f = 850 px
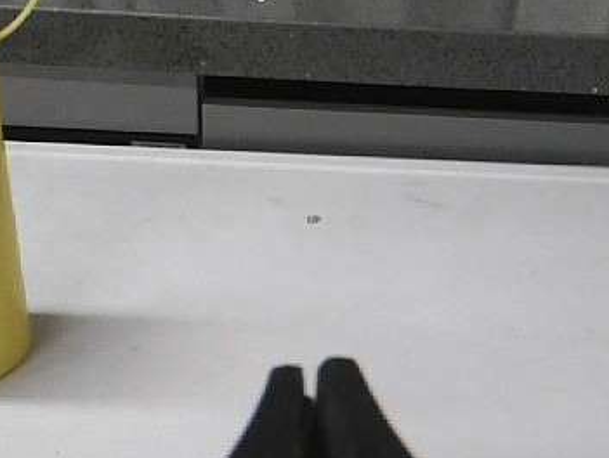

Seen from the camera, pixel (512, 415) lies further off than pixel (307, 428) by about 0.279 m.
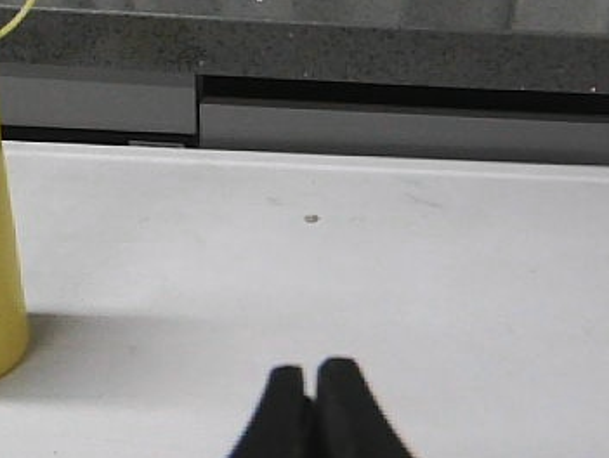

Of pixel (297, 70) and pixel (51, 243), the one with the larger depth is pixel (297, 70).
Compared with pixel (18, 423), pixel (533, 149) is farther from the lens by 0.239 m.
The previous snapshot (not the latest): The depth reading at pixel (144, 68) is 0.559 m.
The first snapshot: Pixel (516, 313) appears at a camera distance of 0.439 m.
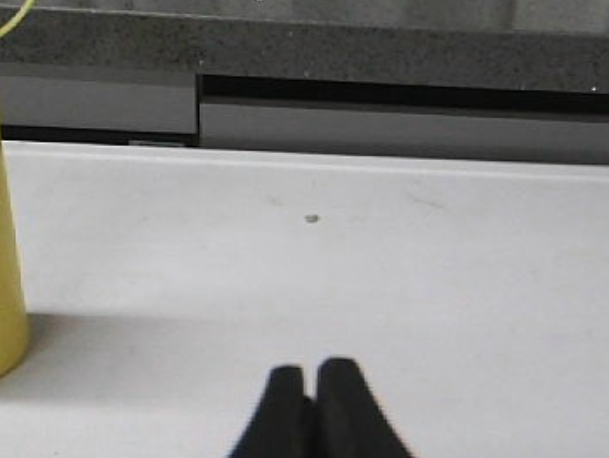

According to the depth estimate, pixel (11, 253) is 0.364 m from the camera.
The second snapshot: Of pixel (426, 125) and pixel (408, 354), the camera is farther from pixel (426, 125).
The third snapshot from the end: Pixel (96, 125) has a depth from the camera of 0.598 m.
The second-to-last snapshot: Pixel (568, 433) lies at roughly 0.364 m from the camera.
